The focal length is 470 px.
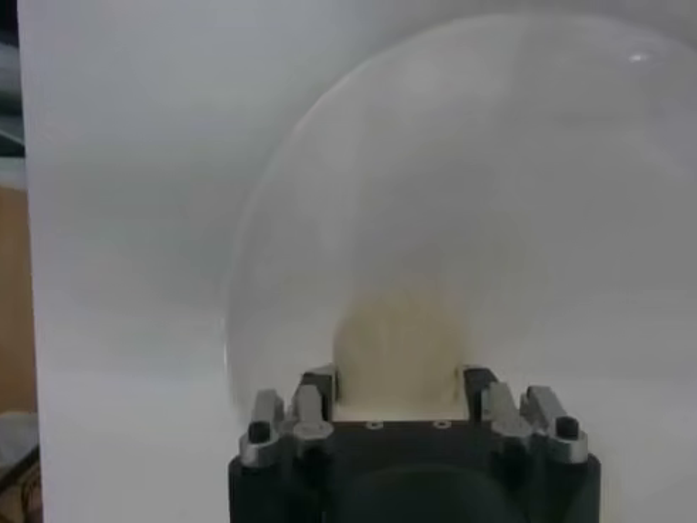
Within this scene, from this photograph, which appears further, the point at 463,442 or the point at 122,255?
the point at 122,255

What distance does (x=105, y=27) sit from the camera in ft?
0.814

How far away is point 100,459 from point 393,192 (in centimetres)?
22.0

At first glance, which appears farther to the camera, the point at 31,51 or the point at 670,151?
the point at 31,51

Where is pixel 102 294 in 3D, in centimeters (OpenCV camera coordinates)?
(-13.2, 1.8, 26.1)

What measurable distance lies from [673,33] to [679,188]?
7.8cm

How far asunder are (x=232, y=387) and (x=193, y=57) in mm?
173

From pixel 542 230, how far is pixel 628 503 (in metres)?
0.157

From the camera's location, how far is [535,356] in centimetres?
24.3

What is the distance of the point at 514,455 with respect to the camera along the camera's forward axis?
0.145 meters

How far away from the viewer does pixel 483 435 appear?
0.153m

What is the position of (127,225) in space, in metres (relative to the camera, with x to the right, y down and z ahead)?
(-0.117, -0.019, 0.256)

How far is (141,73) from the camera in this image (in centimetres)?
24.9

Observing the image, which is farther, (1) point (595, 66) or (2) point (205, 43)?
(2) point (205, 43)

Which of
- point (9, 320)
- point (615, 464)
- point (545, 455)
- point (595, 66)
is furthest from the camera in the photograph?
point (9, 320)

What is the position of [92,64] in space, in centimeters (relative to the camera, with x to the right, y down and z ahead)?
(-13.1, -10.1, 25.0)

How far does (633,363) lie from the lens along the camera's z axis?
0.239 meters

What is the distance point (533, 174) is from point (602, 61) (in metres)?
0.061

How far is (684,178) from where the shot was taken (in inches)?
8.94

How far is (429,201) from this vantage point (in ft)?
0.786

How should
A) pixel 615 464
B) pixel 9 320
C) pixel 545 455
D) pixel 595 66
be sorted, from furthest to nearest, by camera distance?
1. pixel 9 320
2. pixel 615 464
3. pixel 595 66
4. pixel 545 455

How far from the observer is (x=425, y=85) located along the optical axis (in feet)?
0.754

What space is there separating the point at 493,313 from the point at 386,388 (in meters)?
0.068
